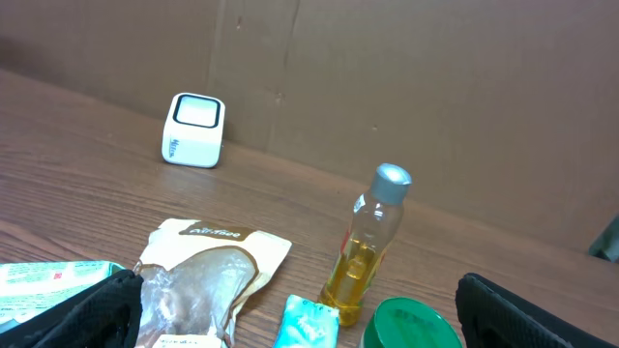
Q: The spot at pixel [433, 294] is how far from the camera?
A: roughly 15.3 in
Q: The spot at pixel [25, 168] is how far from the camera?
A: roughly 16.0 in
Q: The spot at pixel [596, 206] is how far from the camera?
A: roughly 22.2 in
Q: The spot at pixel [587, 217] is how far from the camera?
A: roughly 22.6 in
Q: The spot at pixel [279, 68] is how far from the camera?
A: roughly 23.1 in
Q: The spot at pixel [354, 164] is how far from the camera?
A: roughly 24.7 in
